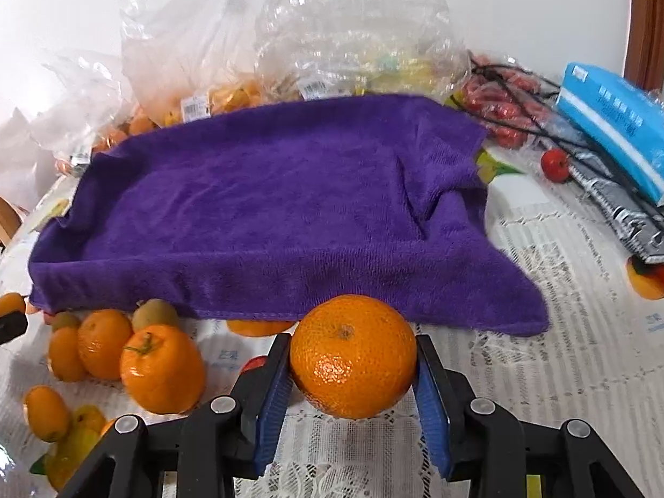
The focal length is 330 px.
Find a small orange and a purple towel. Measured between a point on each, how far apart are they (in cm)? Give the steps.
Small orange: pixel (353, 355), depth ≈ 9.6 cm
Purple towel: pixel (264, 212), depth ≈ 22.8 cm
Difference across the image ≈ 8.8 cm
Depth difference = 22.8 − 9.6 = 13.2 cm
Total distance = √(difference across the image² + depth difference²) = √(8.8² + 13.2²) = 15.9 cm
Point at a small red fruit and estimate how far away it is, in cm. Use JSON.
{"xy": [554, 161], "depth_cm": 22.3}
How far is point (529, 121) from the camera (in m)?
0.251
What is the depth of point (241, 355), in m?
0.159
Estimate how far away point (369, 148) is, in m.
0.274
